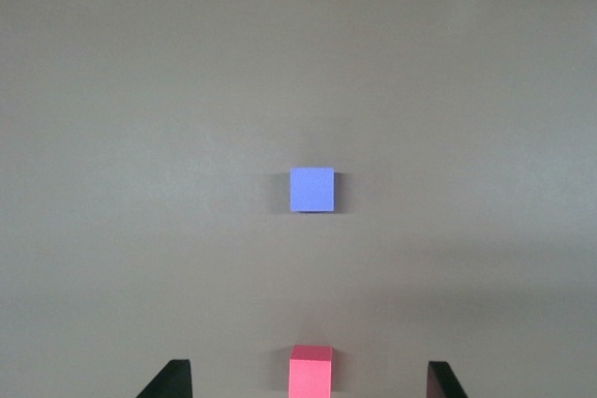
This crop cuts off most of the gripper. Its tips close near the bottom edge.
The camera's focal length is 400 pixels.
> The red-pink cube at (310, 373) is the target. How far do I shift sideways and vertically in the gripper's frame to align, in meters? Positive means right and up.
(-0.024, -0.178)
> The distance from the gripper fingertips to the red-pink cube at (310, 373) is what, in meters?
0.441
